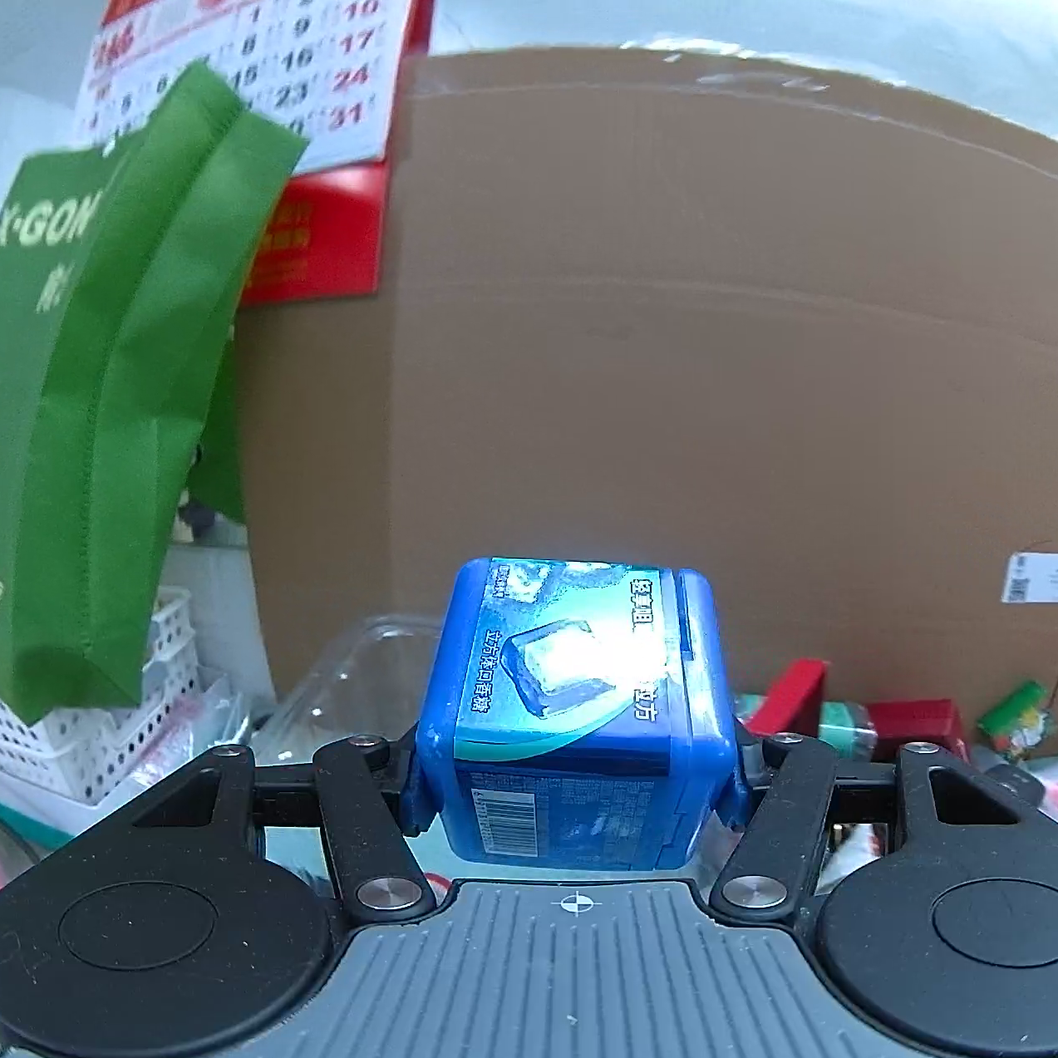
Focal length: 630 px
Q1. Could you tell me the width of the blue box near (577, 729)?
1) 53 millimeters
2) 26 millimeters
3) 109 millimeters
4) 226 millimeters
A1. 1

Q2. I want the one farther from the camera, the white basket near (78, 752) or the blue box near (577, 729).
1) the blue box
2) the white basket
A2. 2

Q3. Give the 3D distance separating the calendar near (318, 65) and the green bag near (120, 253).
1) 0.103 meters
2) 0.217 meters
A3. 2

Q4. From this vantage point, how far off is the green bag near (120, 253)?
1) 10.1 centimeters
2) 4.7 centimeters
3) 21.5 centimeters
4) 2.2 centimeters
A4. 3

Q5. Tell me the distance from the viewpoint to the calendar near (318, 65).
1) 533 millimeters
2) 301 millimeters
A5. 2

